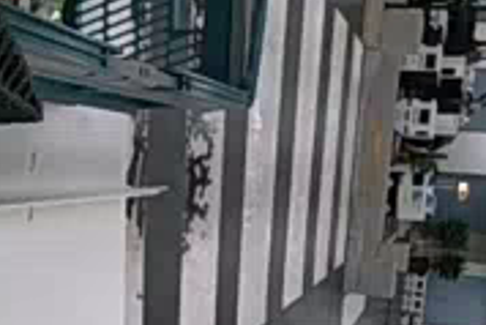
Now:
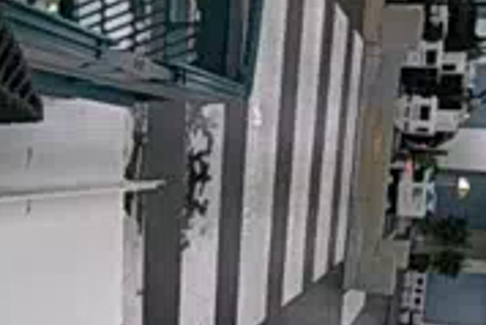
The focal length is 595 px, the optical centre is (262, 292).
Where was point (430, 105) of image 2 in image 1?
[429, 108]
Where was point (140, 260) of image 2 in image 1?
[141, 264]
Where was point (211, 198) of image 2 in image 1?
[212, 201]
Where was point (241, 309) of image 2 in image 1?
[242, 313]
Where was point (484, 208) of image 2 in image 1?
[484, 211]
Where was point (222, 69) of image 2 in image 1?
[226, 76]
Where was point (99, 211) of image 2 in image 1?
[101, 217]
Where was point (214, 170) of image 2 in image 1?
[214, 174]
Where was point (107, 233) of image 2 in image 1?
[109, 238]
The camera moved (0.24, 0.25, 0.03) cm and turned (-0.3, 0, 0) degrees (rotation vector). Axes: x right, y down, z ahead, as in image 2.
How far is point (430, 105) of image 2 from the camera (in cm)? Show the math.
In image 1: (429, 108)
Lens distortion: small
Without the rotation = (429, 108) rotated by (0.3, 0, 0) degrees = (429, 105)
Disparity in x = 429 - 430 = -1 px, too small to triangulate
Depth by eye ≈ 857.0 cm
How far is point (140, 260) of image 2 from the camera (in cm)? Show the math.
In image 1: (141, 264)
Lens distortion: small
Without the rotation = (141, 264) rotated by (0.3, 0, 0) degrees = (141, 261)
Disparity in x = 141 - 140 = 1 px, too small to triangulate
Depth by eye ≈ 217.3 cm
